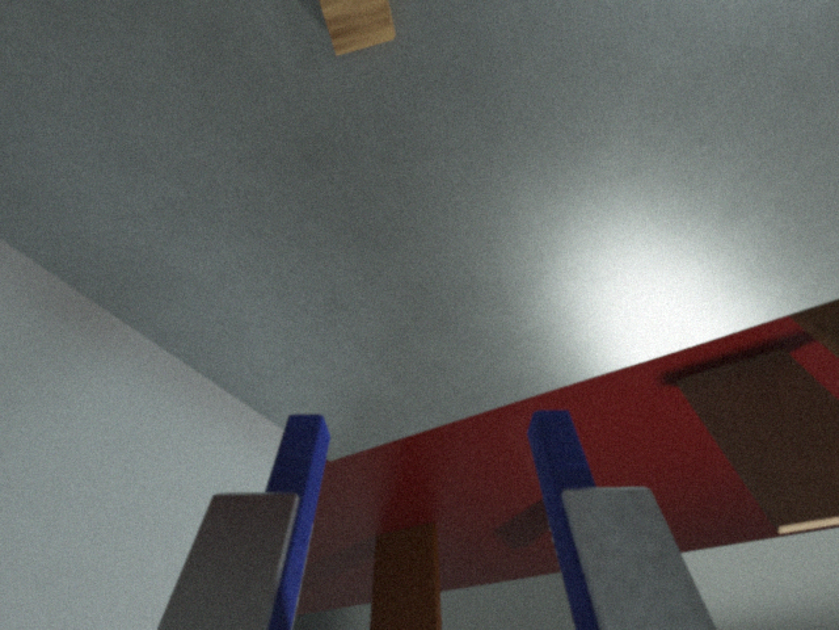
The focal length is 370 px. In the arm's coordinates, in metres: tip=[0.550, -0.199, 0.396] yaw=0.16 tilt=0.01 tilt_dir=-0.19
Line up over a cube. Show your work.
Cube: at (357, 22)
Going straight down, the gripper lands at: (417, 143)
Offset right in the picture ≈ -0.039 m
Offset up in the picture ≈ 0.091 m
Picture right, in the arm's axes = (cos(yaw), sin(yaw)) = (cos(0.16), sin(0.16)) = (0.987, 0.159)
Picture up, in the arm's axes = (-sin(yaw), cos(yaw)) = (-0.159, 0.987)
Move = offset right * picture right + offset up * picture up = -0.039 * (0.987, 0.159) + 0.091 * (-0.159, 0.987) = (-0.053, 0.084) m
Goal = tip + move = (0.550, -0.199) + (-0.053, 0.084) = (0.497, -0.115) m
Distance to move = sqrt((-0.053)^2 + 0.084^2) = 0.099 m
Lined up to begin with (within 0.02 m)? 0.099 >= 0.02, so no
